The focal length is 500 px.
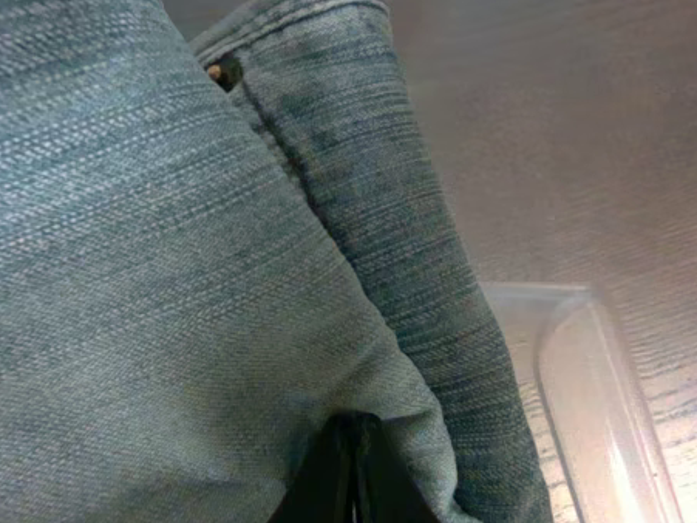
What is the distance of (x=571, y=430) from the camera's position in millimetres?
191

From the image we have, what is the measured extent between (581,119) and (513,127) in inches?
1.21

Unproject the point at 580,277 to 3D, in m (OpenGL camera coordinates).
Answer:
(0.093, -0.006, -0.198)

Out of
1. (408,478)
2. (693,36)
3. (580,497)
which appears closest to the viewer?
(408,478)

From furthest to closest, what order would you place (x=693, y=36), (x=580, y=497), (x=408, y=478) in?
(x=693, y=36)
(x=580, y=497)
(x=408, y=478)

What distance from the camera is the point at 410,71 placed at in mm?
196

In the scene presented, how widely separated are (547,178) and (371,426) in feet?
0.494

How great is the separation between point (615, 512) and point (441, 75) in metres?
0.184

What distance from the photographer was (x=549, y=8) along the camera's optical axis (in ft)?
0.683

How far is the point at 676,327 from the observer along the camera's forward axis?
202 millimetres

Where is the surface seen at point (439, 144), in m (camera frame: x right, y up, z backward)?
(0.035, 0.045, -0.195)

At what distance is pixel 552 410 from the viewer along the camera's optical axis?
0.191 metres

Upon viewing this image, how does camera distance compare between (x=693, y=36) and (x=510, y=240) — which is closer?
(x=510, y=240)

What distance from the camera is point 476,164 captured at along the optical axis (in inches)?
7.73

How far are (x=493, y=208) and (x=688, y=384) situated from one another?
0.109 m

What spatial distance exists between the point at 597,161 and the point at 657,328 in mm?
73

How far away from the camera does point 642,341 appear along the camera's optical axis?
199 mm

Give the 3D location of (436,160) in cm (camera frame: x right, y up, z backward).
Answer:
(3.4, 3.9, -19.4)

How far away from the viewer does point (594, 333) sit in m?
0.197

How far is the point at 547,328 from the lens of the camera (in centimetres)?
19.4

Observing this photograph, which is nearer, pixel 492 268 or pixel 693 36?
pixel 492 268

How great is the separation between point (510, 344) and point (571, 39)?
0.426 ft
